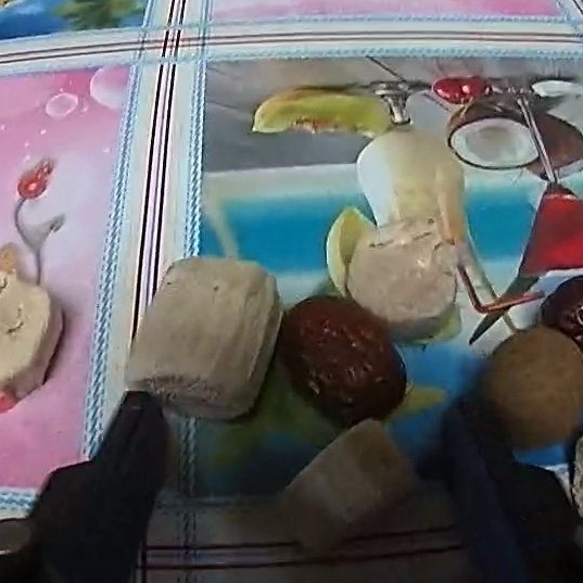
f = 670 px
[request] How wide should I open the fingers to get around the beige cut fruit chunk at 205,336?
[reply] About 2.4 cm.
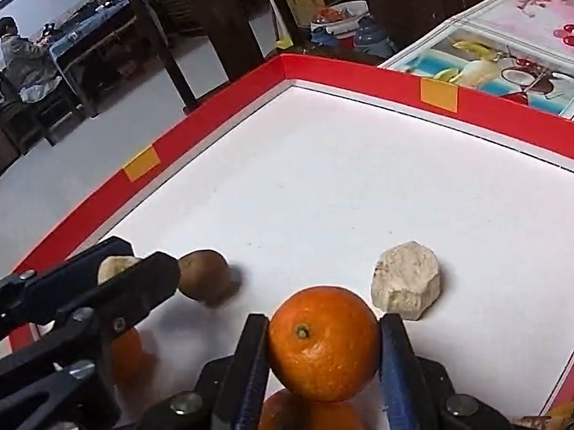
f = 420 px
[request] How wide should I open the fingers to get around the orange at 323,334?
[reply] About 2.8 cm.
